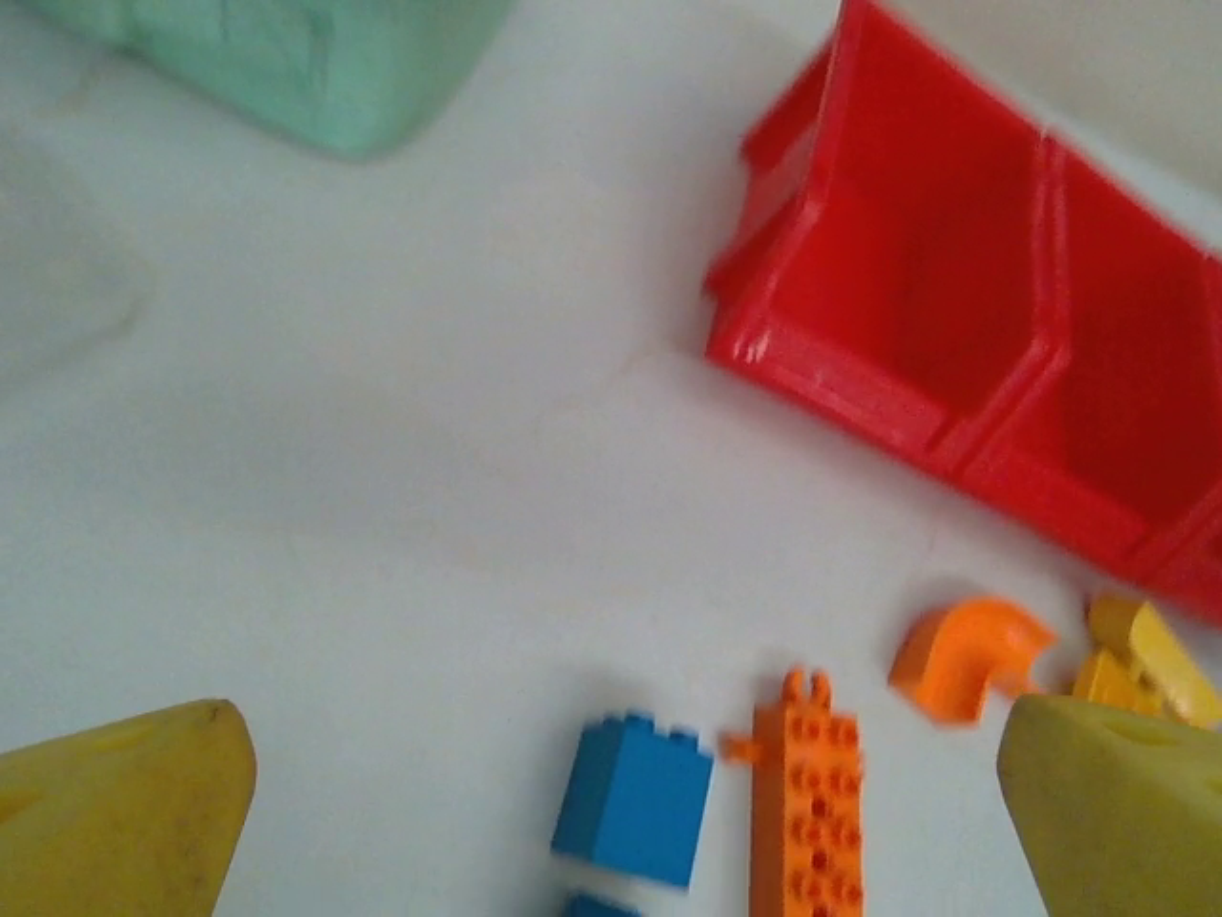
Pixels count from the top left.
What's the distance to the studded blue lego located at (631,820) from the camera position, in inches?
About 8.3 in.
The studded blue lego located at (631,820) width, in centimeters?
About 4.2 cm.
